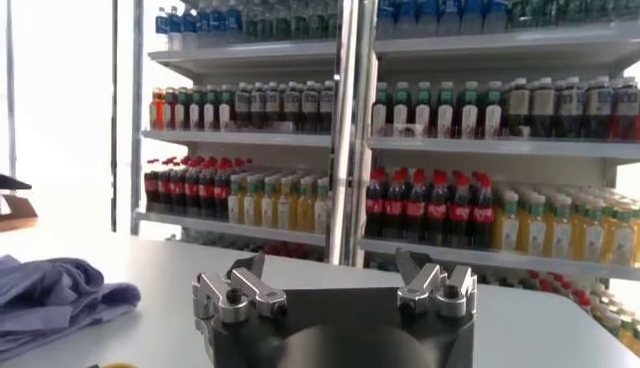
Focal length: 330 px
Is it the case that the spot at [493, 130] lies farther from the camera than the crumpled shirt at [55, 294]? yes
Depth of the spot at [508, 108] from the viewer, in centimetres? about 105.2 centimetres
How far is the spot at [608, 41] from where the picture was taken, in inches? about 38.6 inches
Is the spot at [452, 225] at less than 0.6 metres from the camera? no
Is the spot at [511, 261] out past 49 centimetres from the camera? yes
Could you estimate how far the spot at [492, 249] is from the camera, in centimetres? about 105.9 centimetres
